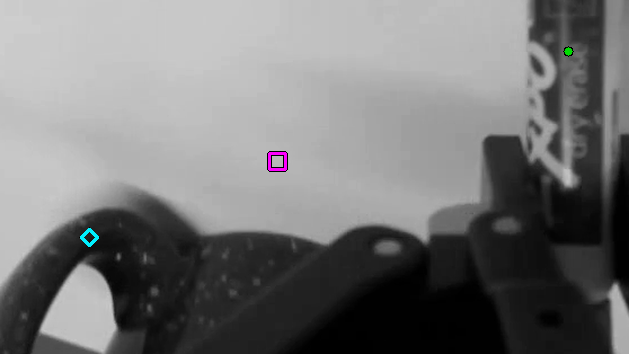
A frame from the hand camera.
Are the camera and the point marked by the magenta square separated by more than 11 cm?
Yes
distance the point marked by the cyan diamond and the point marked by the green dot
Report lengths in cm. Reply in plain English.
The distance from the point marked by the cyan diamond to the point marked by the green dot is 13.6 cm.
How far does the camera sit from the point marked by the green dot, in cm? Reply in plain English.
In camera coordinates, the point marked by the green dot has a depth of 14.1 cm.
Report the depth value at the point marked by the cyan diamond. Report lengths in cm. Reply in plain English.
The point marked by the cyan diamond appears at a camera distance of 22.3 cm.
